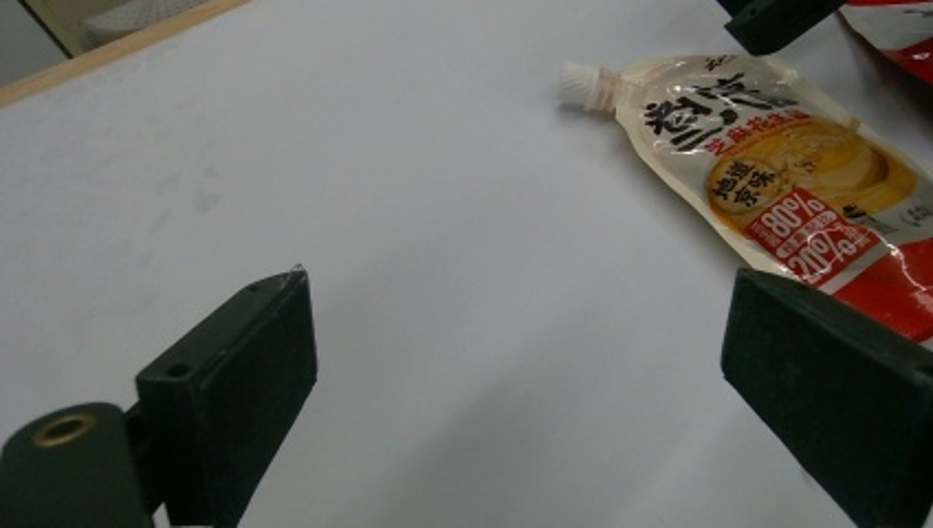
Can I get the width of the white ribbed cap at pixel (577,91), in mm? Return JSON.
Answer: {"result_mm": 17}
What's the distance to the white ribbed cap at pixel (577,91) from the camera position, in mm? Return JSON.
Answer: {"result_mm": 218}
